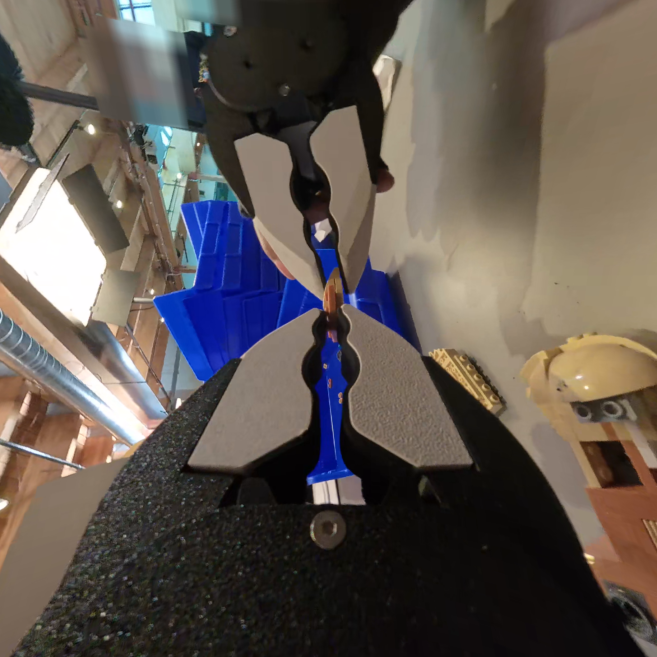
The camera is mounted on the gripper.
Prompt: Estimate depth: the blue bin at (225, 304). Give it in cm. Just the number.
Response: 40.9

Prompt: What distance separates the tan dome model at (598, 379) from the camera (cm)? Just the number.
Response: 8.5

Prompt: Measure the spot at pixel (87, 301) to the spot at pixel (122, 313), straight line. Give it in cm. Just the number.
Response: 7.4

